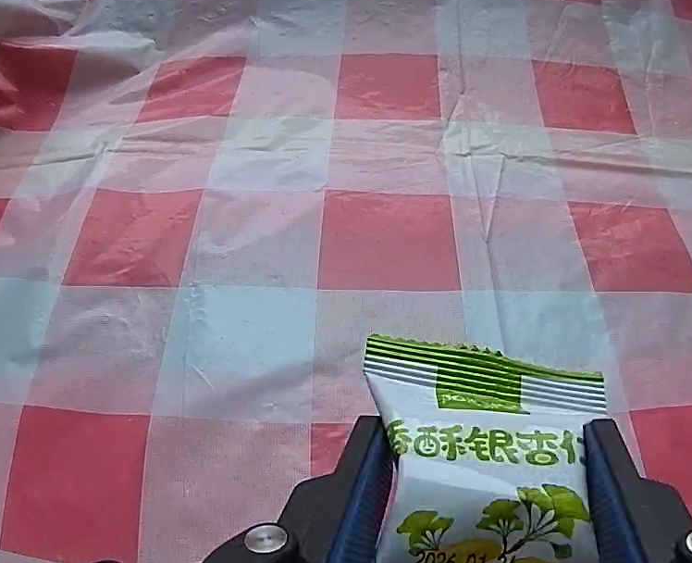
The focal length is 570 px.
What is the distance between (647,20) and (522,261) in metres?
0.23

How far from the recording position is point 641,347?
0.657ft

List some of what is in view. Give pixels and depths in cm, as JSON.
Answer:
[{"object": "table", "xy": [400, 18], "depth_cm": 32.3}, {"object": "green-and-white snack packet", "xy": [493, 507], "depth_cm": 9.6}]

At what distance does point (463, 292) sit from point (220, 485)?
4.58 inches

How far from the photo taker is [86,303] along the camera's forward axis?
21.8cm

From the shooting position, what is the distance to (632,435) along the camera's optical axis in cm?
17.7

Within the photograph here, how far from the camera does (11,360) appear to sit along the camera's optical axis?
0.660 feet

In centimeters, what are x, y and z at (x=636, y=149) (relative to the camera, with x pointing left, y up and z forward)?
(-15.5, 7.4, 27.6)

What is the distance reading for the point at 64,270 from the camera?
228 millimetres

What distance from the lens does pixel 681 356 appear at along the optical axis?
0.20 meters

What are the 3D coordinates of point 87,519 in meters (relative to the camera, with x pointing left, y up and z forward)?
(0.090, -0.076, 0.165)

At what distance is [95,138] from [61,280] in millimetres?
97

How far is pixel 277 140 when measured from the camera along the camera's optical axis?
0.28 meters

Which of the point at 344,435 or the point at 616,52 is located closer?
the point at 344,435

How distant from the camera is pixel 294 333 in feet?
0.68

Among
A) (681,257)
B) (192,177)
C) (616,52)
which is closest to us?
(681,257)

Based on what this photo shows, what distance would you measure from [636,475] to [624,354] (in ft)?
0.41

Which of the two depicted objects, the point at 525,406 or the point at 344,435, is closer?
the point at 525,406
